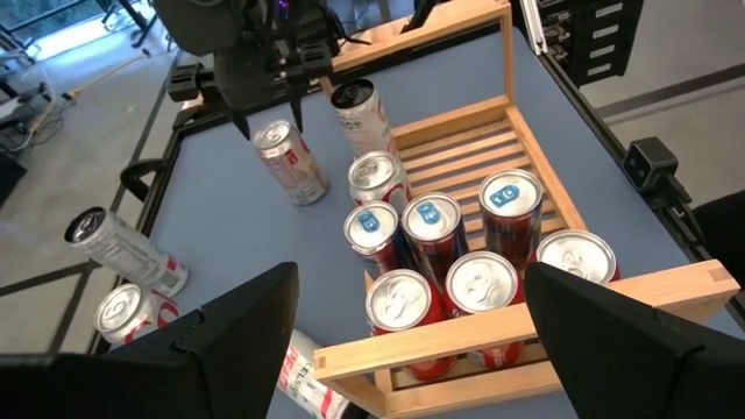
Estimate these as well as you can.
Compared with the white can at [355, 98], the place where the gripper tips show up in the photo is lower.
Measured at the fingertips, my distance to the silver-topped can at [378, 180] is 28.7 centimetres.
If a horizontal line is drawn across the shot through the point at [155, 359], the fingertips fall above it.
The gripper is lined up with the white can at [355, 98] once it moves 3.5 centimetres left and 3.1 centimetres up.
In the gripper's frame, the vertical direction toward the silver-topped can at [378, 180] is down.
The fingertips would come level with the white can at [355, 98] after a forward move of 36.2 centimetres.
